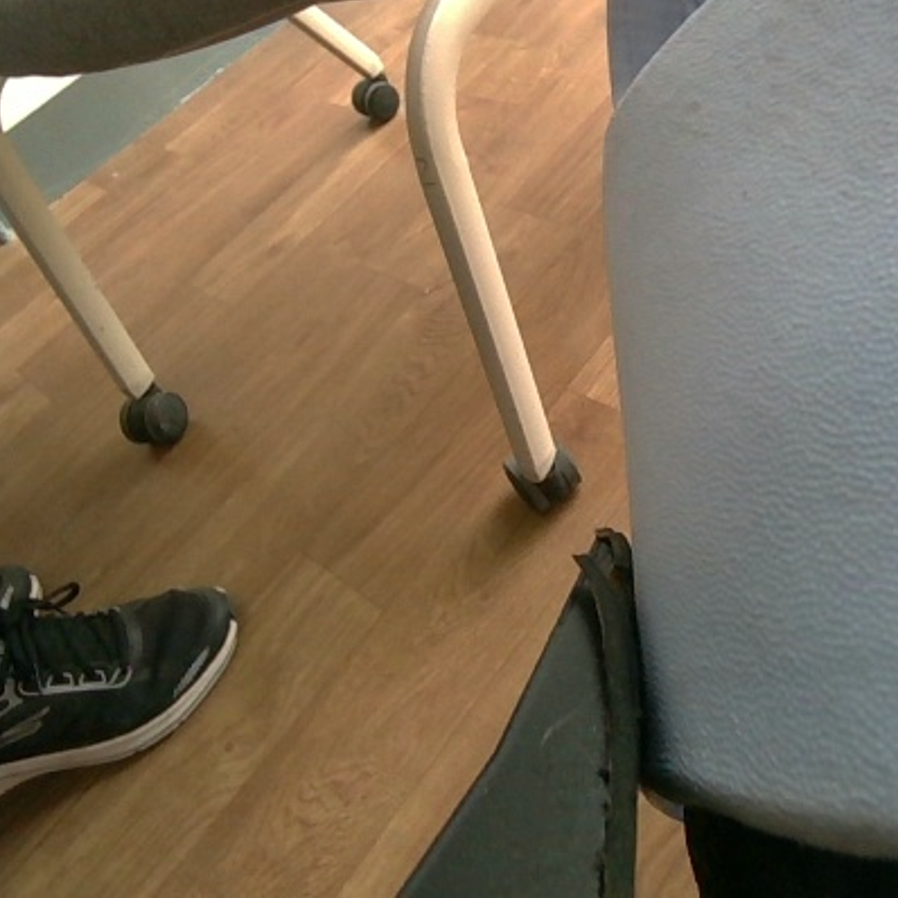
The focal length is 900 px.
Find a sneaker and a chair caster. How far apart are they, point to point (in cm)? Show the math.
Sneaker: at (64, 693), depth ≈ 60.7 cm
Chair caster: at (154, 418), depth ≈ 84.9 cm
Difference across the image ≈ 18.1 cm
Depth difference = 84.9 - 60.7 = 24.2 cm
Straight-line distance = √(difference across the image² + depth difference²) = √(18.1² + 24.2²) = 30.2 cm
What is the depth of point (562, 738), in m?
0.067
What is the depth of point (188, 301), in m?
1.068
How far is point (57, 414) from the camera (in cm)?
98.7
